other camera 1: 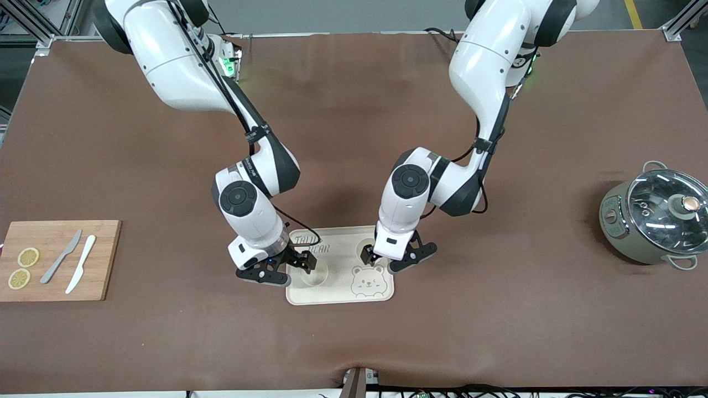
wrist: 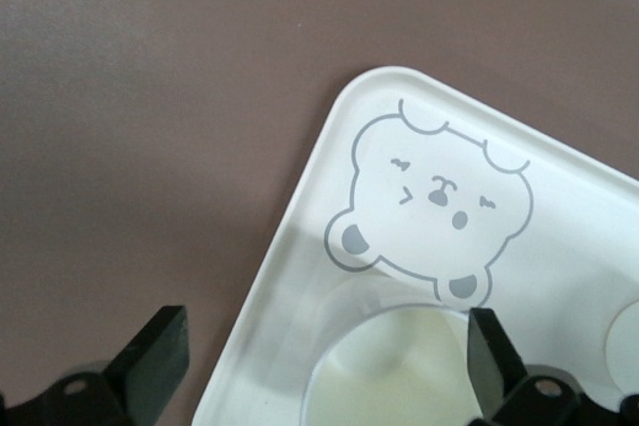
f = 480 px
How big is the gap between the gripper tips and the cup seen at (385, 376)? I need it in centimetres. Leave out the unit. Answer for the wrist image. 8.5
